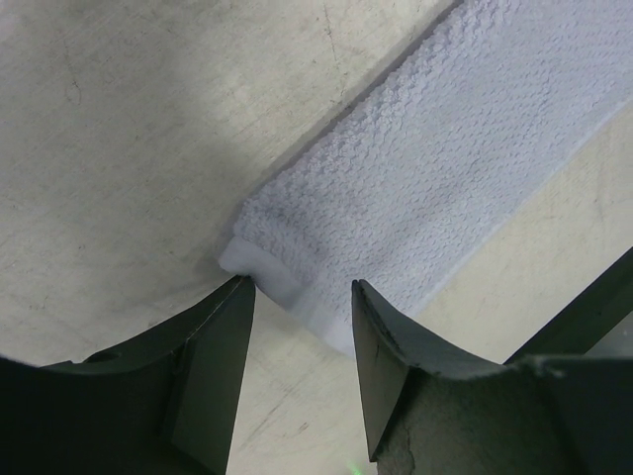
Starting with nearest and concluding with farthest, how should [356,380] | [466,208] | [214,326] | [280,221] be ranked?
1. [214,326]
2. [280,221]
3. [466,208]
4. [356,380]

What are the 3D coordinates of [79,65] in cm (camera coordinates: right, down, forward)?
(-6.1, -4.6, 10.0)

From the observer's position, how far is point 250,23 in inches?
4.47

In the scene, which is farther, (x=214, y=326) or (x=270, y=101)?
(x=270, y=101)

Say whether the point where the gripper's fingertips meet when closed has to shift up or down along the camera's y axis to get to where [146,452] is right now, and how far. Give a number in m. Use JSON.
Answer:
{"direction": "down", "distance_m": 0.018}

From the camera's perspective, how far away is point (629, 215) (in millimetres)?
302

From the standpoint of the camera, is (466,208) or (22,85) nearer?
(22,85)

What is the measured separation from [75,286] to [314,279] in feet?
0.292

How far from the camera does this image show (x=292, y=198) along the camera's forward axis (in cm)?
14.7

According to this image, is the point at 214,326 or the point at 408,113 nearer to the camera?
the point at 214,326

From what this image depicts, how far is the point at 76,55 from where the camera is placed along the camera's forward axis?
99 mm

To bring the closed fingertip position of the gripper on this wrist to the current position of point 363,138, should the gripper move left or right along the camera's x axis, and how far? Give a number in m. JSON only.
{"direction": "right", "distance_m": 0.024}

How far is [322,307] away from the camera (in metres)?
0.179

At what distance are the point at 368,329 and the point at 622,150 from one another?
0.817 ft

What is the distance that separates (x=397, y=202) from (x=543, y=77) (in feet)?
0.289

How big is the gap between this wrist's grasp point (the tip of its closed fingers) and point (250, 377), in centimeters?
6.9

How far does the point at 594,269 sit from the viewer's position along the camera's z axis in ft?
1.061

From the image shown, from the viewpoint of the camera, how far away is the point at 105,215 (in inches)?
4.77

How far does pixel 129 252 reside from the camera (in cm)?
13.1

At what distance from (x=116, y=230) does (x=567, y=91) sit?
0.206 meters

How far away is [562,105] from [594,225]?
139mm

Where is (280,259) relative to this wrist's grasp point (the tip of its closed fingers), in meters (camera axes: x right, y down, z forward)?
(-0.009, -0.010, 0.006)

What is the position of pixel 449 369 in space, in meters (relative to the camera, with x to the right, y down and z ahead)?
(0.024, 0.022, 0.068)

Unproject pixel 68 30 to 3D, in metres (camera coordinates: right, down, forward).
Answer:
(-0.061, -0.053, 0.095)

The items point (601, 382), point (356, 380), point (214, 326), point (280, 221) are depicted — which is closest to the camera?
point (601, 382)

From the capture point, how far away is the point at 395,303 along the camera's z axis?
204mm

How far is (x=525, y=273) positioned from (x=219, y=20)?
0.252 m
